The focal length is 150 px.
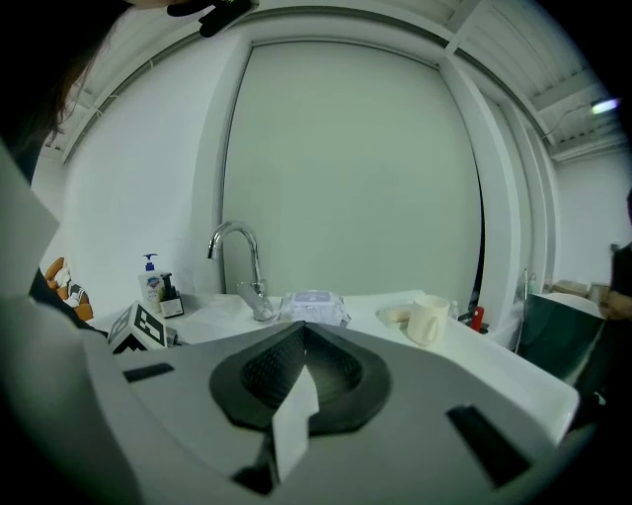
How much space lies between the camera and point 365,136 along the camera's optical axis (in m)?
0.569

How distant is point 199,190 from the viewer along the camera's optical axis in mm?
455

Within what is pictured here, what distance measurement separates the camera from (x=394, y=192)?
23.51 inches

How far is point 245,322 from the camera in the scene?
0.350 metres

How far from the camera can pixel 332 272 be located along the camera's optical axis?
0.616 metres

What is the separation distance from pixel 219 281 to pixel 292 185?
51.7cm

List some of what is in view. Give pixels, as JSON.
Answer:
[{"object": "pump bottle", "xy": [150, 280]}]

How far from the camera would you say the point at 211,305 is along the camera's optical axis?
0.407 metres

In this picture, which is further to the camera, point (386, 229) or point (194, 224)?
point (386, 229)

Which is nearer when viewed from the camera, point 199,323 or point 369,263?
point 199,323

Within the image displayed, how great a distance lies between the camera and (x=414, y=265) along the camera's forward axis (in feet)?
2.079

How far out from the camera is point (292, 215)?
58.8cm

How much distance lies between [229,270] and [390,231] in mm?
723

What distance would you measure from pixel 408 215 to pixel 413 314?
0.502 meters

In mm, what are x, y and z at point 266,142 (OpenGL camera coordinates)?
(-204, 486, -556)

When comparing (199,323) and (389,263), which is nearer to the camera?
(199,323)

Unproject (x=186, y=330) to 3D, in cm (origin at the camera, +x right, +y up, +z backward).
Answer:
(-33.2, -20.7, -29.5)

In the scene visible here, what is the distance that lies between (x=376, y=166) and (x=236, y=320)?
786 mm
